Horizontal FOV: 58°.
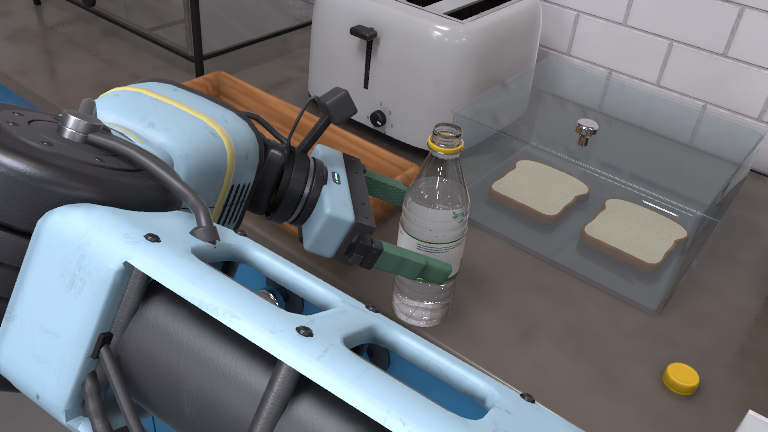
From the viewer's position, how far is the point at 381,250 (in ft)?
1.942

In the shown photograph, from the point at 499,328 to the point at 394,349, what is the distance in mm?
486

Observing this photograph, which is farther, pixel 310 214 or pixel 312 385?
pixel 310 214

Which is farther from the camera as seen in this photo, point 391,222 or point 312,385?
point 391,222

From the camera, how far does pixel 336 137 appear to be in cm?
93.6

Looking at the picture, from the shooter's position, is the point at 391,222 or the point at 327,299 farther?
the point at 391,222

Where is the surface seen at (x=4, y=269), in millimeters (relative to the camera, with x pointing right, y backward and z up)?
(-132, -243, -19)

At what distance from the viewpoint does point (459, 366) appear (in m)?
0.242

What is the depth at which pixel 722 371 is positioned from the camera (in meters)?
0.694

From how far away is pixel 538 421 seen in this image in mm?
224

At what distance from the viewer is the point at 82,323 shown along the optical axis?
0.759 feet

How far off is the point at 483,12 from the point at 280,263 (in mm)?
740

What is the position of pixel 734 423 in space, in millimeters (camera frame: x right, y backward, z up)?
(322, -641, -191)

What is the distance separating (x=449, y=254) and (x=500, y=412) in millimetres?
437

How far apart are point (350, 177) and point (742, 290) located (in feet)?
1.592

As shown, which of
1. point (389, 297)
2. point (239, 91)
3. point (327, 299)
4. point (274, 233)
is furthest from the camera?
point (239, 91)

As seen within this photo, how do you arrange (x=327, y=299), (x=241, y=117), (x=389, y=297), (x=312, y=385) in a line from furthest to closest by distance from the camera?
(x=389, y=297)
(x=241, y=117)
(x=327, y=299)
(x=312, y=385)

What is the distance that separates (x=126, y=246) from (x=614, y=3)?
99.3cm

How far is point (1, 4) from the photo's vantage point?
51.89 inches

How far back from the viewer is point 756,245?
0.875 metres

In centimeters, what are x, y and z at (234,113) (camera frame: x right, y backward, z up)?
(-10.5, -49.2, 7.2)

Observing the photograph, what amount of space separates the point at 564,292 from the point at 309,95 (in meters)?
0.522

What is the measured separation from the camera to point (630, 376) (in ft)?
2.226
